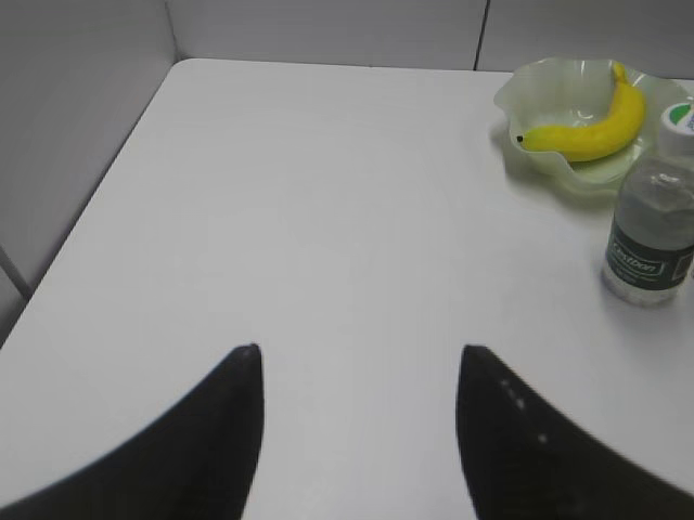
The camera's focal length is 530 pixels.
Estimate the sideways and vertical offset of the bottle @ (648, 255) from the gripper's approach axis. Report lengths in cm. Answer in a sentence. Go 22.1 cm right and 7.7 cm down.
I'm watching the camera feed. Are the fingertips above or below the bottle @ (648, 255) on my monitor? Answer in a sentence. The fingertips appear below the bottle @ (648, 255) in the camera image.
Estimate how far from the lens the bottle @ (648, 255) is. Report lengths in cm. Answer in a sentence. It's roughly 40.2 cm from the lens.
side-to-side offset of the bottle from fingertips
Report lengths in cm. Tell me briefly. Looks like 22.1 cm right.
